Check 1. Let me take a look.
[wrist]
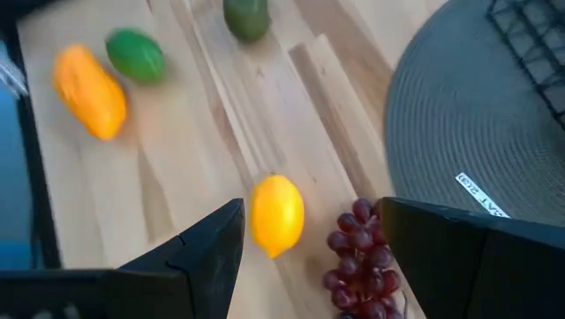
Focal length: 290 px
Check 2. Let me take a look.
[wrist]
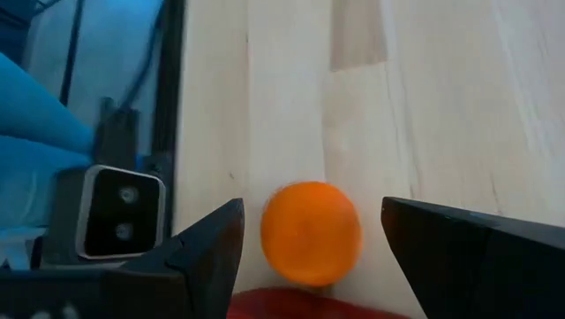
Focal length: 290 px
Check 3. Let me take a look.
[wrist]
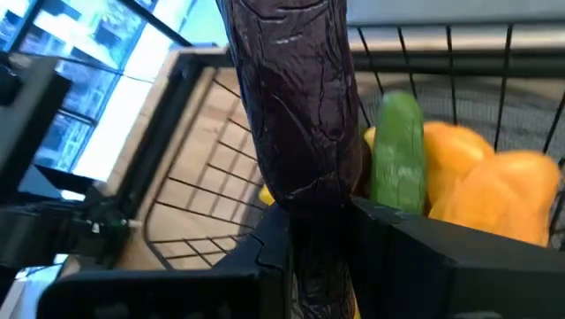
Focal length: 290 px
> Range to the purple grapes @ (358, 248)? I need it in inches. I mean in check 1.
8.8 inches
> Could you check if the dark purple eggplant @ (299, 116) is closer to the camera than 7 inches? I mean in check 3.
yes
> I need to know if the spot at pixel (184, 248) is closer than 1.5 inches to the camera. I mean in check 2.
no
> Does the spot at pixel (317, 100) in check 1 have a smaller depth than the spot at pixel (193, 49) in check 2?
no
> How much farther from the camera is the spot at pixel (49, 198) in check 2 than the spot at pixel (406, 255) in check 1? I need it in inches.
2.1 inches
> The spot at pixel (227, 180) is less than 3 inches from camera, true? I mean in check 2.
no
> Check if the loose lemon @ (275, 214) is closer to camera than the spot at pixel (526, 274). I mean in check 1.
no
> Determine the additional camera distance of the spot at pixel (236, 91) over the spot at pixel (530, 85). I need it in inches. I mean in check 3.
9.3 inches
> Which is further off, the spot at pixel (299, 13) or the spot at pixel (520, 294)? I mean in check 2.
the spot at pixel (299, 13)
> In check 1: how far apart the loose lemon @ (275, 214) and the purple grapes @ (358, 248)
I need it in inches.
2.8 inches
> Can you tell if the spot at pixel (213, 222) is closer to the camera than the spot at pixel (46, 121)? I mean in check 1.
yes
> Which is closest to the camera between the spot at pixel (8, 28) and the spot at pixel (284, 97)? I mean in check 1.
the spot at pixel (284, 97)
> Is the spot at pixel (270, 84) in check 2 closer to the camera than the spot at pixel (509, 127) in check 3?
yes
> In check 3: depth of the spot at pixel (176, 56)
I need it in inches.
23.5 inches
